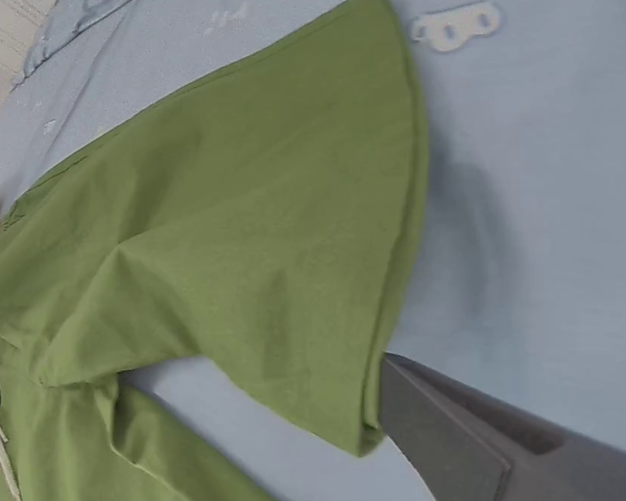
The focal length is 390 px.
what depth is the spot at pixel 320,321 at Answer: Maybe 14.3 centimeters.
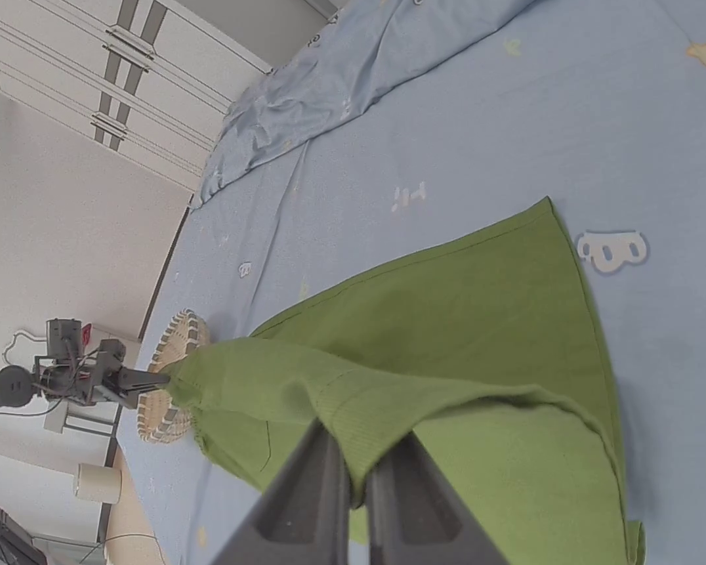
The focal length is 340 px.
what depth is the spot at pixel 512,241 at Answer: Maybe 26.8 centimeters.
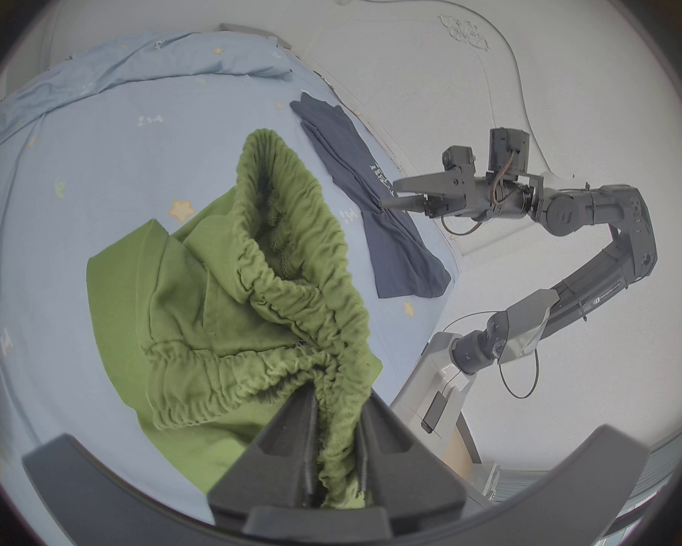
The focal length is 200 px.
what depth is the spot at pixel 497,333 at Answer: Maybe 30.1 centimeters.
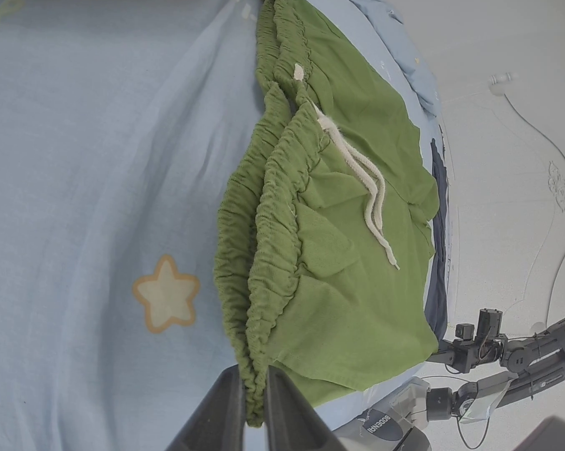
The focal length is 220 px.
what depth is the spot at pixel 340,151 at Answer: Maybe 14.7 centimeters.
